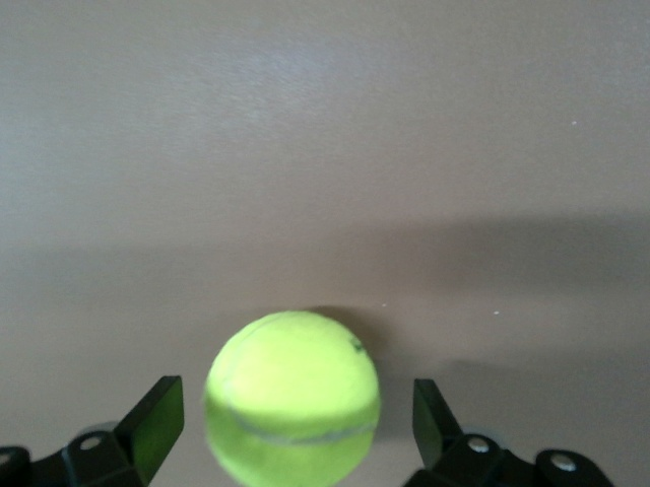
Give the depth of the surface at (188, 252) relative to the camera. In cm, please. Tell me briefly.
Depth: 18.0 cm.
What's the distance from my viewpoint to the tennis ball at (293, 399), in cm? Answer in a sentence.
It's 13.2 cm away.
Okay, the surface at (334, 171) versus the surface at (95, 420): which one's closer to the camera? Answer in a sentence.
It looks like the surface at (334, 171) is nearer.
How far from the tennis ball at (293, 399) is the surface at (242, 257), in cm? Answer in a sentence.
I get 6.8 cm.
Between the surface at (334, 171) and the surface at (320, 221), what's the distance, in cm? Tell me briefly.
Around 2.1 cm.
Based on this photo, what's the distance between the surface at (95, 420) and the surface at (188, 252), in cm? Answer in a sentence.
They're about 11.1 cm apart.
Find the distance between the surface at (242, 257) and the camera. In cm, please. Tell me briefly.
17.5 cm.
